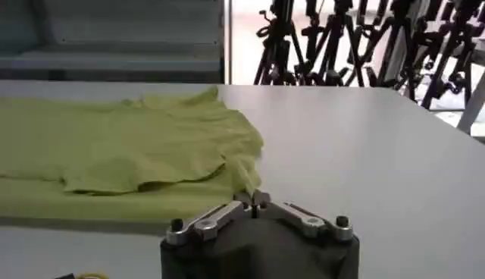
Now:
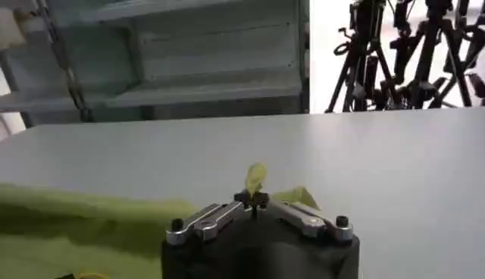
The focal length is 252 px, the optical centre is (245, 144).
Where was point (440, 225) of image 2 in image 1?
[266, 167]
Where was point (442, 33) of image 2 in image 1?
[345, 28]
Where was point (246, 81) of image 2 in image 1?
[167, 53]
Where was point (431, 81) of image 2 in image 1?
[336, 70]
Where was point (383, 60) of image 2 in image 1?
[297, 45]
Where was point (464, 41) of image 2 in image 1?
[362, 37]
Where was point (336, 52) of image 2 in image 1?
[259, 34]
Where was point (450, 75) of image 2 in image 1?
[352, 66]
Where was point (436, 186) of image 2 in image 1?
[279, 141]
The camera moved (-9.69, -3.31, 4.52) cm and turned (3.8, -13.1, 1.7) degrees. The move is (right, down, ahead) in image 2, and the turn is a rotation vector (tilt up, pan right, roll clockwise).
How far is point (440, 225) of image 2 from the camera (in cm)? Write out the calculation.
Match in image 1: (266, 167)
Lens distortion: small
Corrected for the turn = (266, 167) rotated by (-3.8, 13.1, -1.7) degrees = (328, 184)
Shift in x = 328 − 440 = -112 px
Pixels from centre = 328 − 245 = 83 px
Depth = (focal length × move right − pixels from centre × move ahead) ÷ shift = (252 × (-9.69) − 83 × 4.52) ÷ (-112) = (-2441.88 − 375.16) ÷ (-112) = -2817.04 ÷ (-112) = 25.2 cm
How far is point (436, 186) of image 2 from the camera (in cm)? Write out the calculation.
Match in image 1: (279, 141)
Lens distortion: small
Corrected for the turn = (279, 141) rotated by (-3.8, 13.1, -1.7) degrees = (341, 156)
Shift in x = 341 − 436 = -95 px
Pixels from centre = 341 − 245 = 96 px
Depth = (focal length × move right − pixels from centre × move ahead) ÷ shift = (252 × (-9.69) − 96 × 4.52) ÷ (-95) = (-2441.88 − 433.92) ÷ (-95) = -2875.8 ÷ (-95) = 30.3 cm
